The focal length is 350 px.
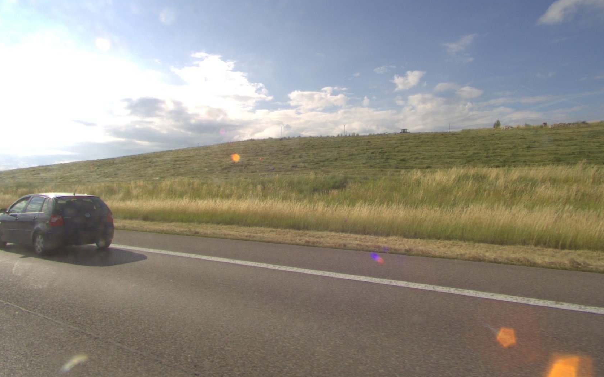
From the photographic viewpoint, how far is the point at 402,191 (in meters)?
23.9

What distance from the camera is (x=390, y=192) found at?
2400cm

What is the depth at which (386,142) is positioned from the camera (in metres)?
63.8

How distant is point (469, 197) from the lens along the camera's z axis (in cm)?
2068

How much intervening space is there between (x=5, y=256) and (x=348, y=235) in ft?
30.6

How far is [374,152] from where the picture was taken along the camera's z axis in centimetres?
5011

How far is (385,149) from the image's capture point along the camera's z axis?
2056 inches

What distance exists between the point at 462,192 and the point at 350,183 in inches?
407

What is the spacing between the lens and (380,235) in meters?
12.2

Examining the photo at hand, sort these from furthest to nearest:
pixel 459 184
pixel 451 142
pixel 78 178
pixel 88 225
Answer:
pixel 78 178 > pixel 451 142 > pixel 459 184 > pixel 88 225

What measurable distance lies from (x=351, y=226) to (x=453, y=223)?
348 centimetres

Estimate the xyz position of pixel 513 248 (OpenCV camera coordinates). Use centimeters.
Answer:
(577, 157, 972)

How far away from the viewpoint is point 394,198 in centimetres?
2073

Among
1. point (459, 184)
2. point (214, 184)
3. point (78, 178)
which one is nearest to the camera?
point (459, 184)

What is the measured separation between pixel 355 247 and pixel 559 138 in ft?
164

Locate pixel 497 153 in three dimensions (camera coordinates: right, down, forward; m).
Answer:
(21.99, -3.77, 40.04)

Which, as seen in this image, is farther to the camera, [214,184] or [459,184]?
[214,184]

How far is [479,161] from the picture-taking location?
36.8 metres

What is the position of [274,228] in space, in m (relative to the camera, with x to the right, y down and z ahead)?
(-1.08, 1.55, 14.15)

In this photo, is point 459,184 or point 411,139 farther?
point 411,139

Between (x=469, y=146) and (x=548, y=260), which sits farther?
(x=469, y=146)

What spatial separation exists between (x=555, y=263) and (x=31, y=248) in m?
12.3

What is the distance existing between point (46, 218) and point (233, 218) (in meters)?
8.28
